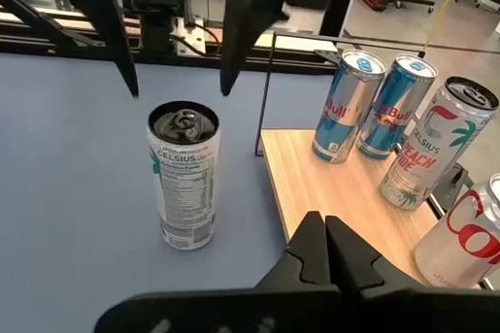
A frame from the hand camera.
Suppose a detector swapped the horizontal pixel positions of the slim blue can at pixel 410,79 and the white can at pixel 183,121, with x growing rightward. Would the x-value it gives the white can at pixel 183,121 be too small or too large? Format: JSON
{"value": "too large"}
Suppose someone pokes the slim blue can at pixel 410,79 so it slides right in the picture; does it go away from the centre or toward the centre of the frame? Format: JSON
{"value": "away from the centre"}
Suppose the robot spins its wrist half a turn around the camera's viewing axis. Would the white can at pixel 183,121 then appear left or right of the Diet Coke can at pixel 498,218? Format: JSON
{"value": "right"}
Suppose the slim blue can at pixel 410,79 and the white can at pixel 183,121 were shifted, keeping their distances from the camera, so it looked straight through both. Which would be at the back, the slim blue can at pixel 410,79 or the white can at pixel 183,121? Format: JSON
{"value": "the slim blue can"}
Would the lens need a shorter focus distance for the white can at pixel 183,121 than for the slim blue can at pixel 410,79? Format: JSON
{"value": "yes"}
